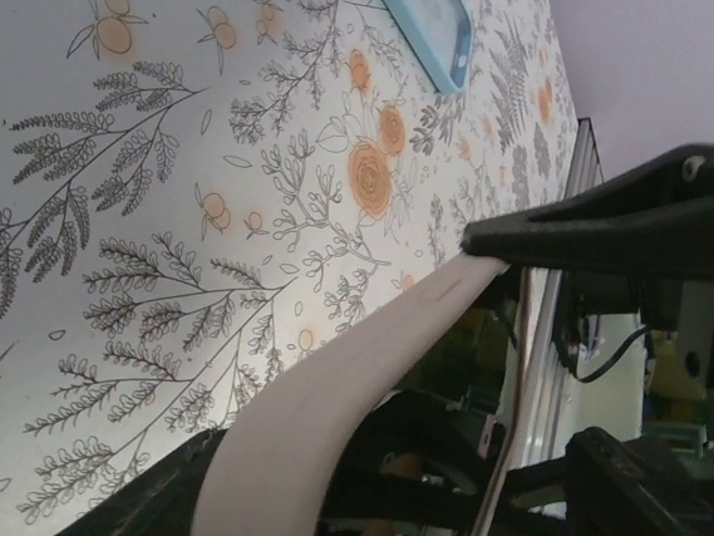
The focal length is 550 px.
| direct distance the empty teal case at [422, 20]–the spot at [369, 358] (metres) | 0.309 |
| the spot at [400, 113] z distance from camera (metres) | 0.316 |
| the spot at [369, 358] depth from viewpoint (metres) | 0.083 |
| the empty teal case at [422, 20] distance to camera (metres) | 0.339 |
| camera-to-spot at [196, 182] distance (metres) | 0.190 |
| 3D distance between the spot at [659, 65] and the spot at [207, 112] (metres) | 0.709 |
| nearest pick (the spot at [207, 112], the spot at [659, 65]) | spot at [207, 112] |
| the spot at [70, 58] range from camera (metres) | 0.157 |
